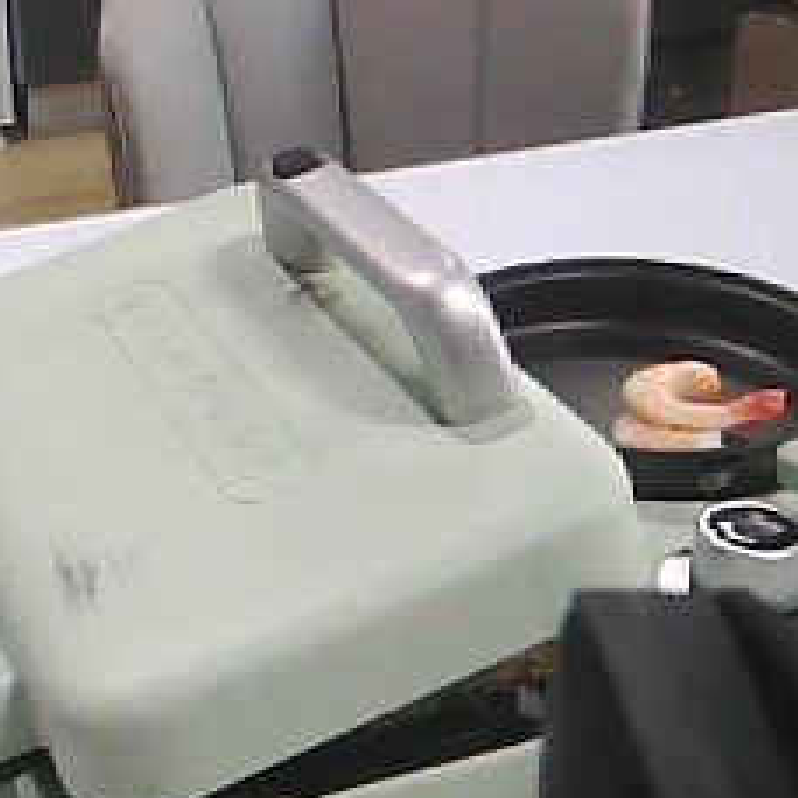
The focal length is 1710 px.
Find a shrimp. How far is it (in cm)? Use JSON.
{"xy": [673, 397], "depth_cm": 60.0}
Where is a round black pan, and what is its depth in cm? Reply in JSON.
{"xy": [582, 320], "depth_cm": 68.9}
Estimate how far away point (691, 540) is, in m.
0.533
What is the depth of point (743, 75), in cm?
200.6
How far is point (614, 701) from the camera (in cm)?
10.0
